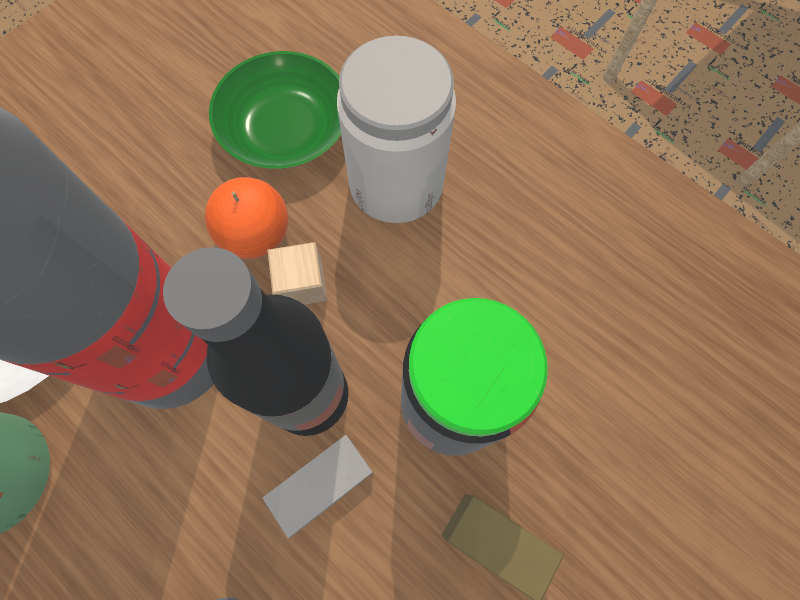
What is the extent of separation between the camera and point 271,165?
0.442 metres

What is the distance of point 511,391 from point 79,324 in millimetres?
201

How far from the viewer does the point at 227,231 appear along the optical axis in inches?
15.65

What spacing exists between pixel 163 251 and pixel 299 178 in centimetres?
12.5

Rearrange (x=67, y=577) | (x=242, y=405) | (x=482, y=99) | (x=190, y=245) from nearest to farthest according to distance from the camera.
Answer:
(x=242, y=405)
(x=67, y=577)
(x=190, y=245)
(x=482, y=99)

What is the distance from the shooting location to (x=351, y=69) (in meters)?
0.349

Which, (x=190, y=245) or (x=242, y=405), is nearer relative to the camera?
(x=242, y=405)

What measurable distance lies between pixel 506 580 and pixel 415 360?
5.99 inches

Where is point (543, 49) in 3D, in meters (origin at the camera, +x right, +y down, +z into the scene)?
(0.343, -0.599, 1.327)

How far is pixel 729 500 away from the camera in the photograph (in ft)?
1.273

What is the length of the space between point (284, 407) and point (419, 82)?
0.701 feet

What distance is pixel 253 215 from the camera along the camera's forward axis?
1.302ft

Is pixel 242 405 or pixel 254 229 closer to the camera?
pixel 242 405

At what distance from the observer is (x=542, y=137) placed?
48.2 centimetres

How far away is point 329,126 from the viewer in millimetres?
474

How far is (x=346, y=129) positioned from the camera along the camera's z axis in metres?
0.359

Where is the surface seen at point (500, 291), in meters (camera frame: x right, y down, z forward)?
(0.079, -0.007, 0.437)

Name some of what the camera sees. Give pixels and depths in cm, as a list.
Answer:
- jar (396,126): 33.6 cm
- cube (297,273): 40.2 cm
